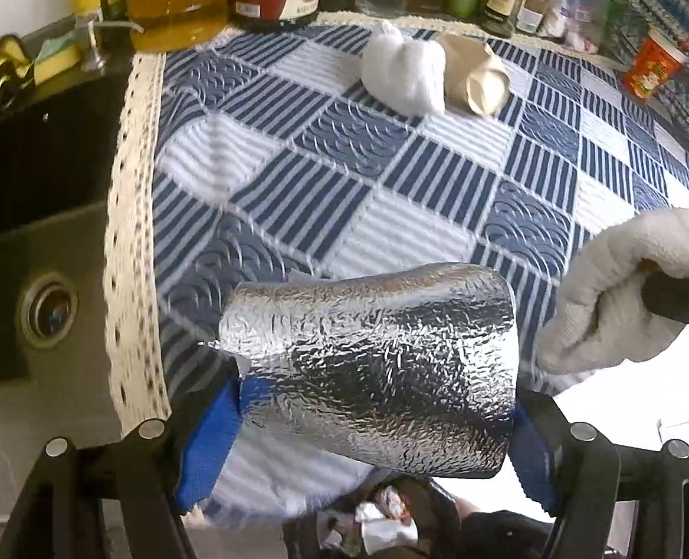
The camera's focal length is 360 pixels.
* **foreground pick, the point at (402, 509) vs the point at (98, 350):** the point at (98, 350)
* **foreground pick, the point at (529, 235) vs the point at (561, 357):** the point at (561, 357)
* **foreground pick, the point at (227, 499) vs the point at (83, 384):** the point at (227, 499)
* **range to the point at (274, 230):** 0.219 m
